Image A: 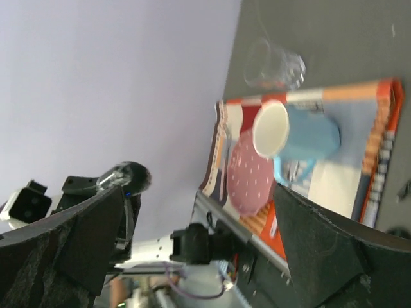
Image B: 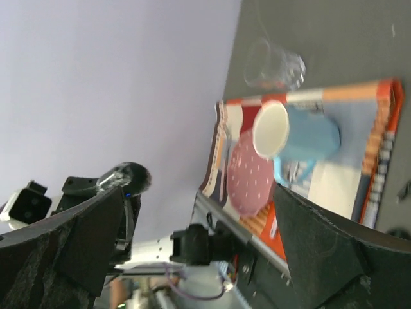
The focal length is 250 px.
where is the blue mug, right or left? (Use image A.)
right
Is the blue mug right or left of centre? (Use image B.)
right
